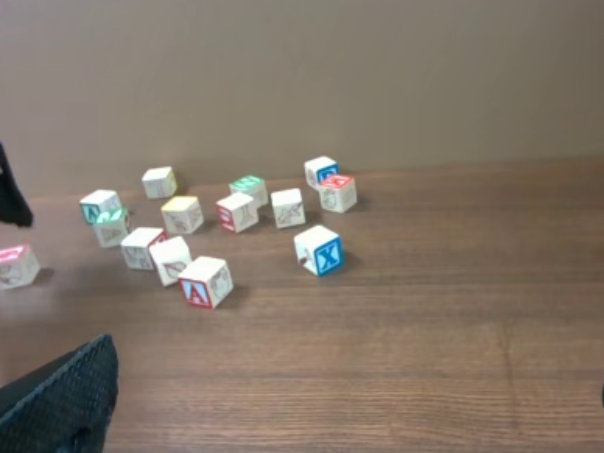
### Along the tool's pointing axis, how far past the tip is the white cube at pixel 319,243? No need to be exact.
Approx. 31 cm

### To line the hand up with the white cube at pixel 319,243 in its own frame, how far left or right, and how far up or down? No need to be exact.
Left 4 cm, then down 16 cm

